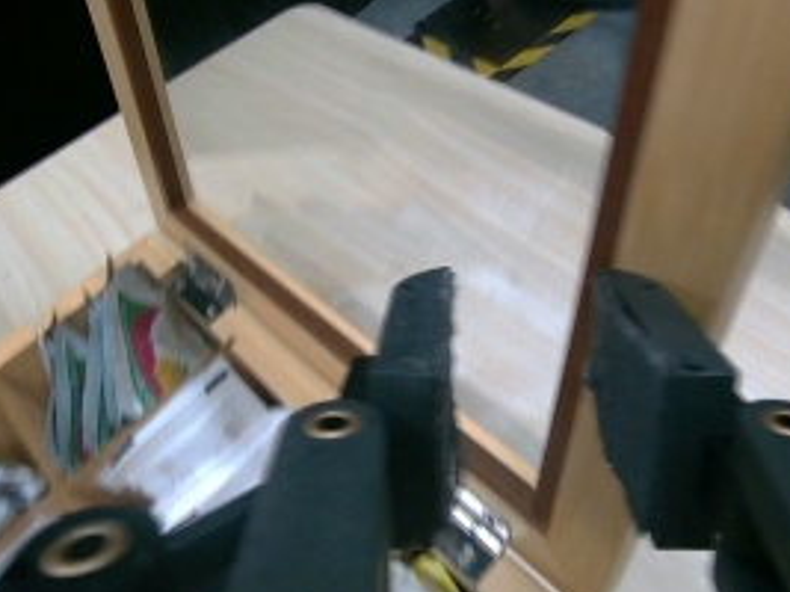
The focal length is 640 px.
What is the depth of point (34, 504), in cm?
20.2
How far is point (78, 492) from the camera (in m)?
0.21
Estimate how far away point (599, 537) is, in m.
0.14
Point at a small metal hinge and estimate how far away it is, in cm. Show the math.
Location: (474, 540)
Endpoints: (448, 557), (489, 510)
Apparent span = sqrt((489 - 448)^2 + (557 - 510)^2) = 62 px
Actual span ≈ 1.8 cm
Depth = focal length * actual span / apparent span = 640 * 1.8 / 62 = 18.6 cm
